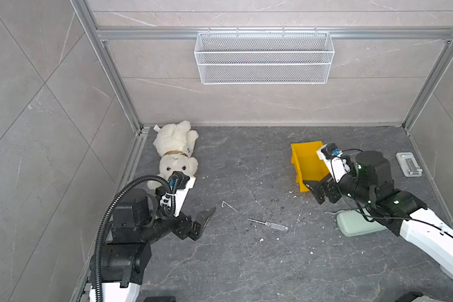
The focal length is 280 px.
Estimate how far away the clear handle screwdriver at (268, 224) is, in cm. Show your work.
Opposite edges: (248, 218), (287, 229)
Actual size ≈ 13.4 cm
Size in pixels = sqrt((287 - 248)^2 + (229 - 218)^2) = 41 px
Depth = focal length * actual size / size in pixels = 280 * 13.4 / 41 = 91.5 cm
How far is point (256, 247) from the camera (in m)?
0.894
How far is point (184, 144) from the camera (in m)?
1.045
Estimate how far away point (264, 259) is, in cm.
87.1
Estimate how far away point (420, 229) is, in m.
0.522
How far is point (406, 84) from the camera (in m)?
1.113
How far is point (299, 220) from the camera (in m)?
0.953
